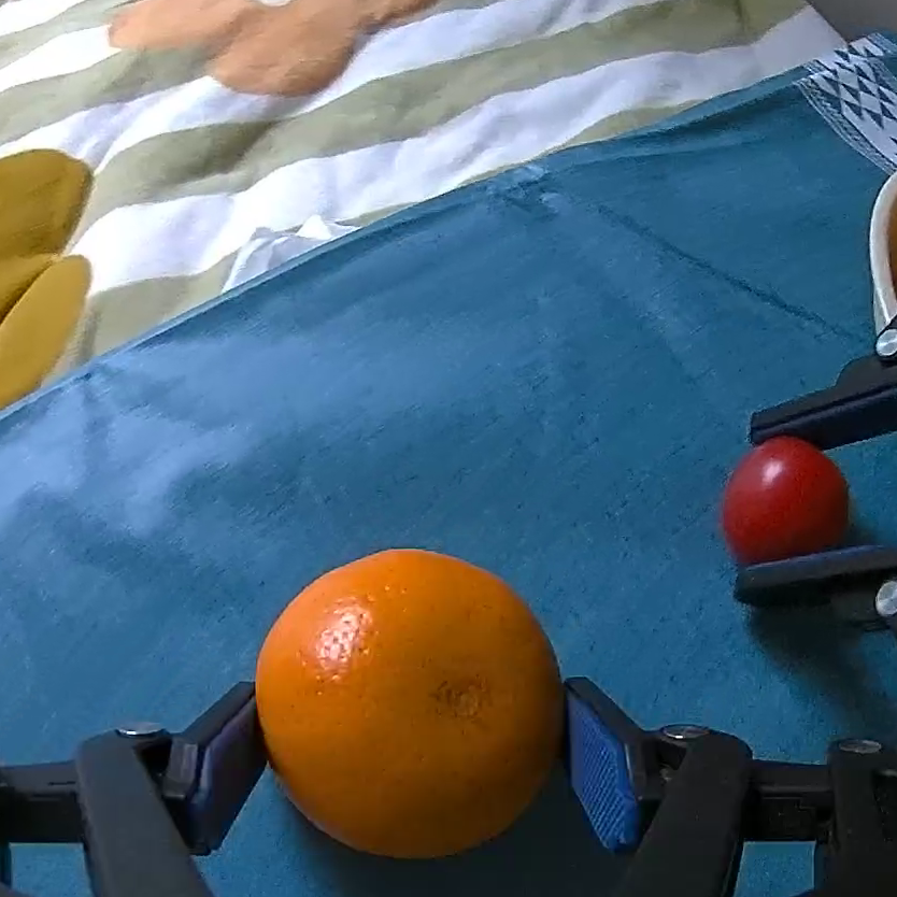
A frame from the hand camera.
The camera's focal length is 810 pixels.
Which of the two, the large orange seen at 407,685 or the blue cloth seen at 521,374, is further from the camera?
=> blue cloth
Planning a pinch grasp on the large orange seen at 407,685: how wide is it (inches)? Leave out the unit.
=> 2.0
